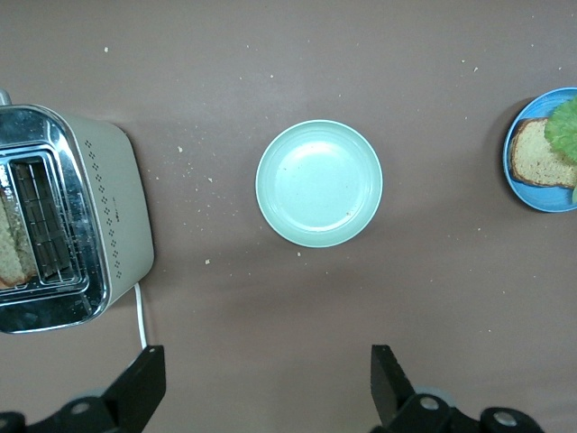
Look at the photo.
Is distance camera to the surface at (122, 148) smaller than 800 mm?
Yes.
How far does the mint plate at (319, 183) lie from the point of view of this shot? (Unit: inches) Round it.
About 22 in.
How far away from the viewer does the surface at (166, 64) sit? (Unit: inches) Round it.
About 21 in.
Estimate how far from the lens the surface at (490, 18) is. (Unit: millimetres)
About 542 mm.
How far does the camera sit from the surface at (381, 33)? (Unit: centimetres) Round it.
About 54 cm.
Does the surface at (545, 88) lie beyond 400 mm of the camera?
Yes.
